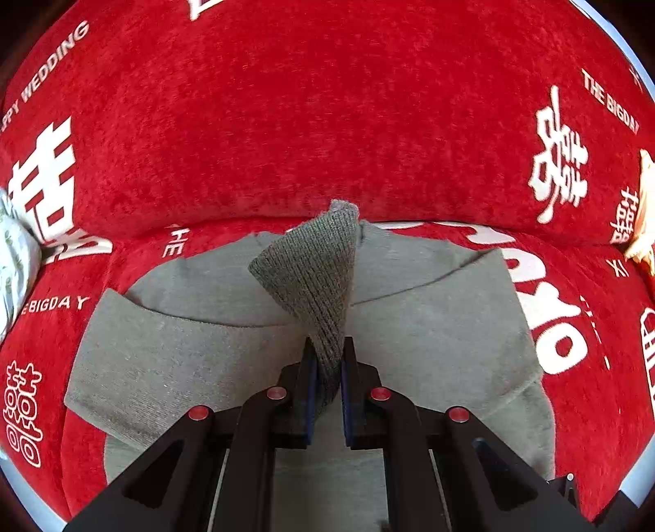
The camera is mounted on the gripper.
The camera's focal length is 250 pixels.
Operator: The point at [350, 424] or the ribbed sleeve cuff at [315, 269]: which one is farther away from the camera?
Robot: ribbed sleeve cuff at [315, 269]
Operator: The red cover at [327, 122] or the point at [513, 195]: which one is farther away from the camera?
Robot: point at [513, 195]
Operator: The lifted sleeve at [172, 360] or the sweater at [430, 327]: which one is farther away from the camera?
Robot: sweater
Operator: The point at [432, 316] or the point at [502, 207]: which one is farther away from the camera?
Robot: point at [502, 207]
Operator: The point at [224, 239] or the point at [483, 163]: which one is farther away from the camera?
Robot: point at [224, 239]
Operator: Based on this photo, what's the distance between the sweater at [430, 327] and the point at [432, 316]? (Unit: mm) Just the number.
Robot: 12
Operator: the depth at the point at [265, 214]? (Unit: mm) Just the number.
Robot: 283
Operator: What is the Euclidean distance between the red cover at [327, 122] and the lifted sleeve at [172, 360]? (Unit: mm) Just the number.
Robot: 254
